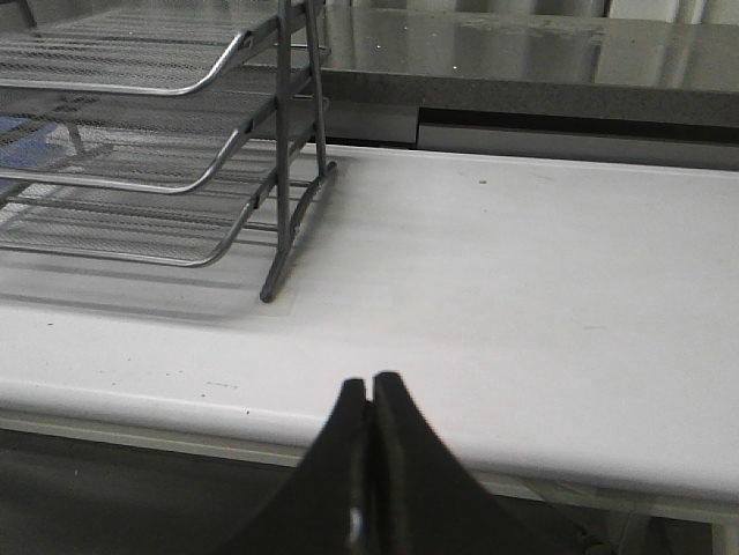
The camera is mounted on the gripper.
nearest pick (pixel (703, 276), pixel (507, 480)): pixel (507, 480)
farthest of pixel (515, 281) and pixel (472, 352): pixel (515, 281)
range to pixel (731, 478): 12.5 inches
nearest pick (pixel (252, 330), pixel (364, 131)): pixel (252, 330)
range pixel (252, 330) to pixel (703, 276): 15.0 inches
